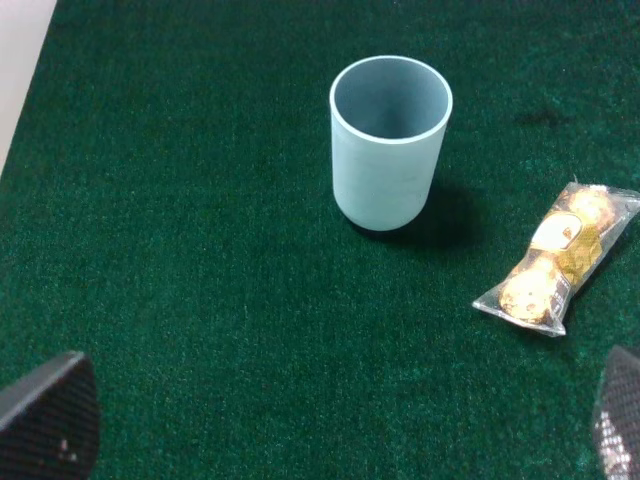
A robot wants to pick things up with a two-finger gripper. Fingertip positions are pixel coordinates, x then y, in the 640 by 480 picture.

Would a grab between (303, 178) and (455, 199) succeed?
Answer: No

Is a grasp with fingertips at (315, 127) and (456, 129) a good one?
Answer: Yes

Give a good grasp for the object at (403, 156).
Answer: [[314, 122], [458, 138]]

